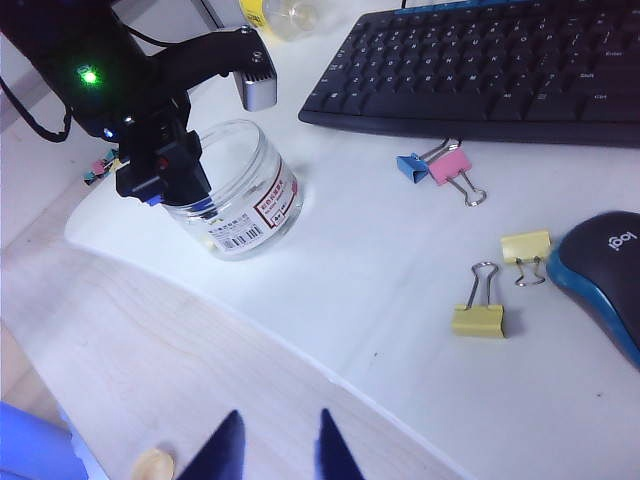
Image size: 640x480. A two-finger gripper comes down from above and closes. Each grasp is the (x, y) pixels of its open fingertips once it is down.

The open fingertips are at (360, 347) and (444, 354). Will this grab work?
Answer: No

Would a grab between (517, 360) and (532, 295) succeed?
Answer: No

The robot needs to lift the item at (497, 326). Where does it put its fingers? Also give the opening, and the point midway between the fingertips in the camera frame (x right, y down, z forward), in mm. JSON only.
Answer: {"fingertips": [[475, 356], [483, 293]], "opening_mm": 38, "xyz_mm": [83, 46, 247]}

